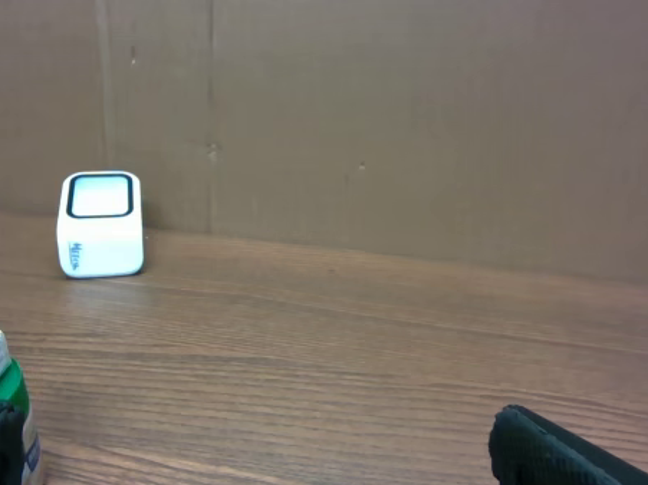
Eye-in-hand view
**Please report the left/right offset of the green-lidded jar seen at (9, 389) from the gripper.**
left by 137 millimeters

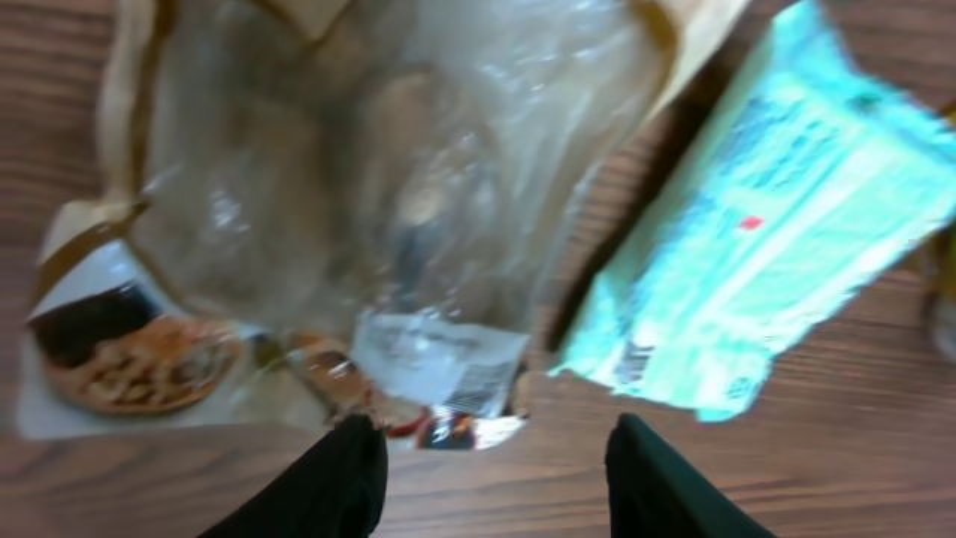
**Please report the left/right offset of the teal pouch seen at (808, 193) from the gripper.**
right by 87 millimeters

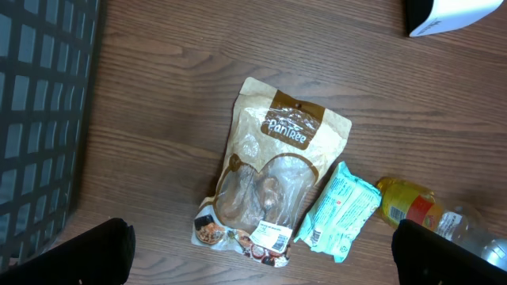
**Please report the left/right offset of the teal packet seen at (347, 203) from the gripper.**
right by 121 millimeters

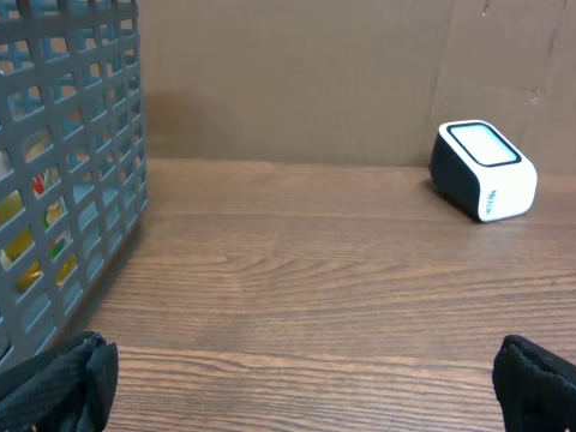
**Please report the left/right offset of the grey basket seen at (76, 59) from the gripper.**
left by 140 millimeters

